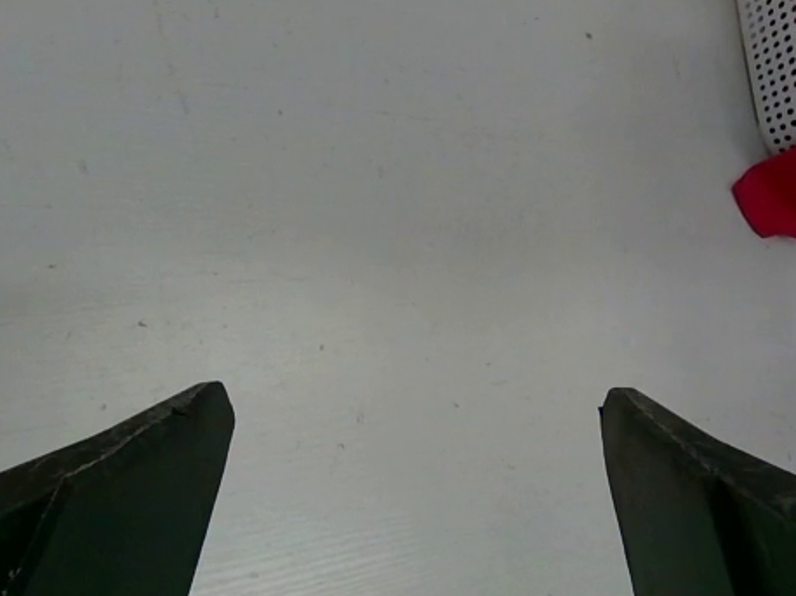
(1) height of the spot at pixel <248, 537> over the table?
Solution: It's 0.000 m up.
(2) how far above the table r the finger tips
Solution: The tips are 0.224 m up.
